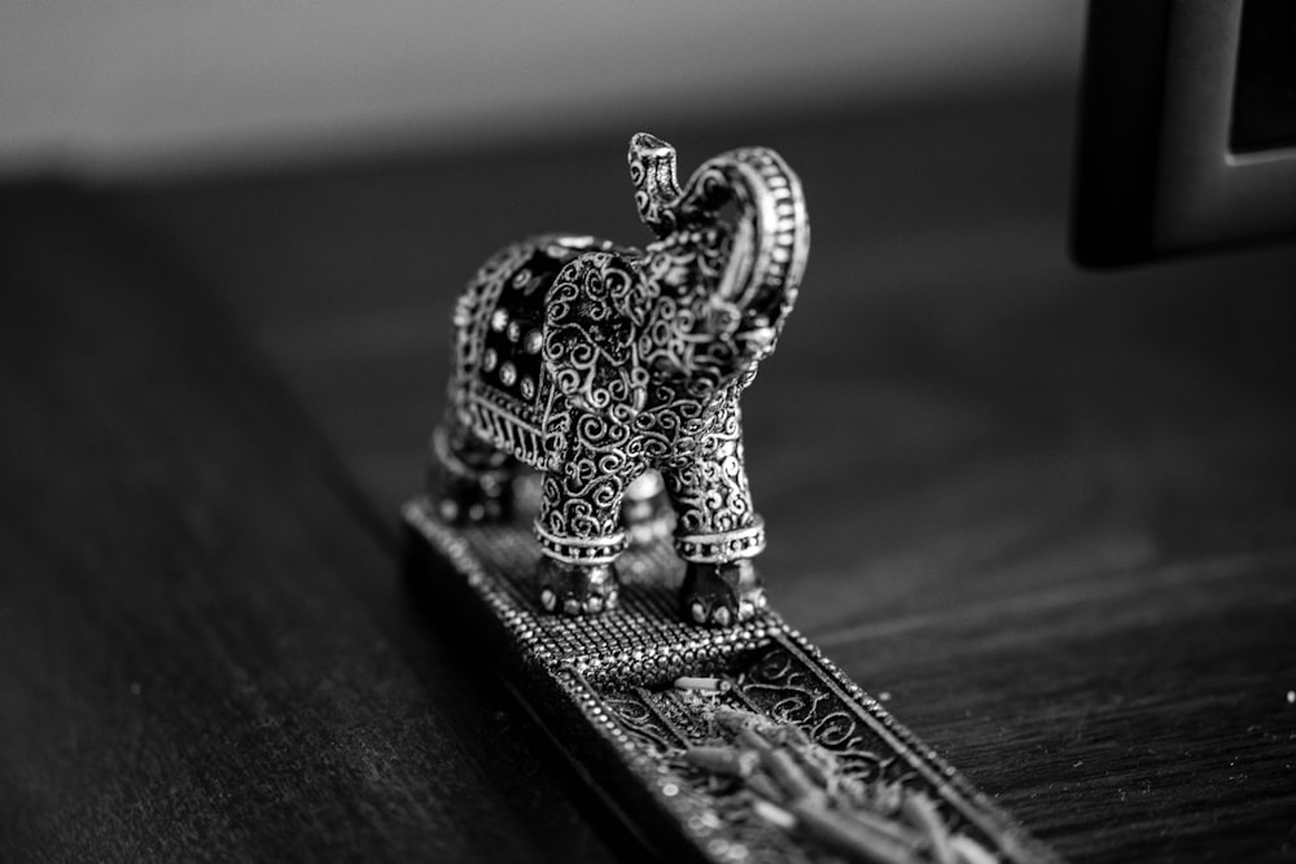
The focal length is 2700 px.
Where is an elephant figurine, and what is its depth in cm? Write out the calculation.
Pixel: (629, 378)
Edge pixels: (539, 600), (726, 153)
Size in pixels = sqrt((726 - 539)^2 + (600 - 153)^2) = 485 px
Physical size ≈ 6.7 cm
Depth = focal length * physical size / size in pixels = 2700 * 6.7 / 485 = 37.3 cm
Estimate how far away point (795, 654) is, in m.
0.373
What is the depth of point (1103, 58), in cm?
40.9
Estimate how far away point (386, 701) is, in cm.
39.1
